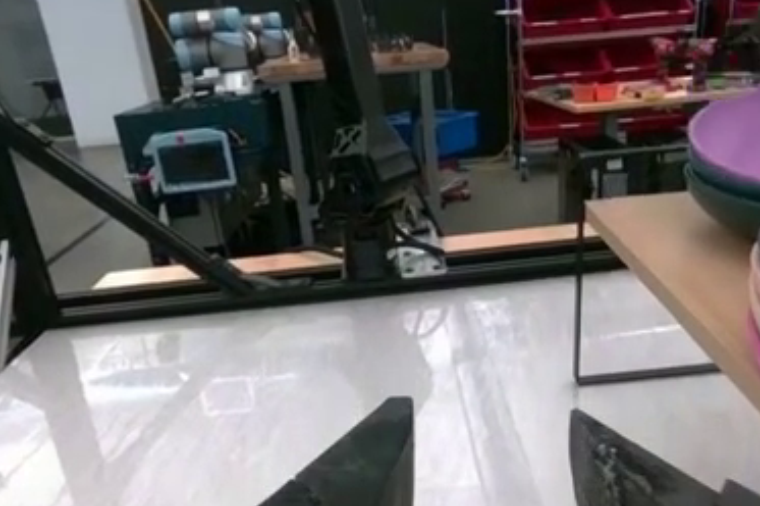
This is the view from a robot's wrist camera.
Prompt: How much does the wrist need to advance for the fingertips to be even with the dark plate at pixel x=742, y=198?
(A) 0.514 m
(B) 0.332 m
(C) 0.214 m
Response: C

Prompt: Sideways adjustment for the dark plate at pixel x=742, y=198?
(A) left 0.143 m
(B) right 0.143 m
Response: B

